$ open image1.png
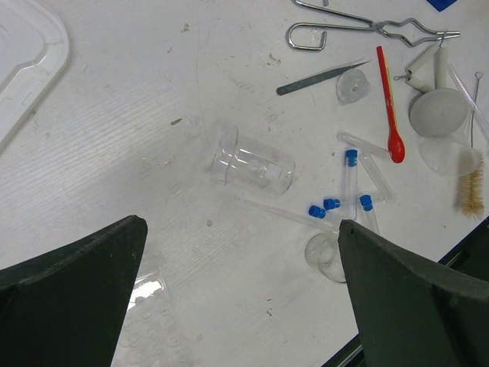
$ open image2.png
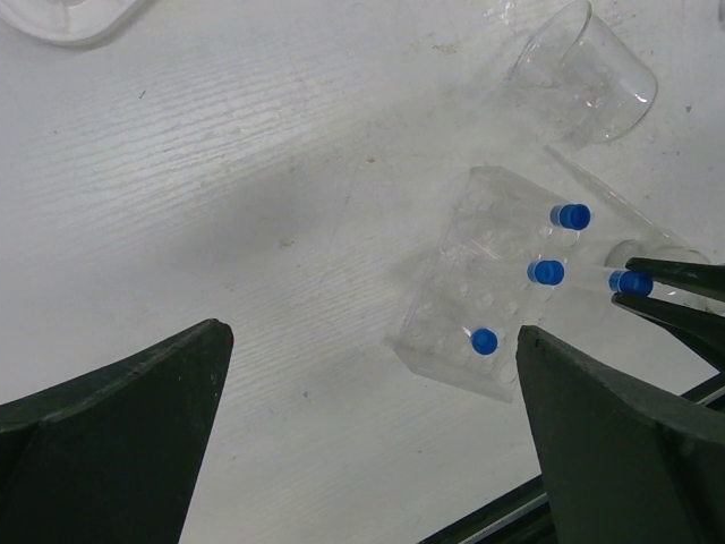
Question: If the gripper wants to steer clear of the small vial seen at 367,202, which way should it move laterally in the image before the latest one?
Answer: Left

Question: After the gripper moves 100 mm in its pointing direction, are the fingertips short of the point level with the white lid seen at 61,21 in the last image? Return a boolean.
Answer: True

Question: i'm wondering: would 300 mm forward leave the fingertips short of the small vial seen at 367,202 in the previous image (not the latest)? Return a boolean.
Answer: False

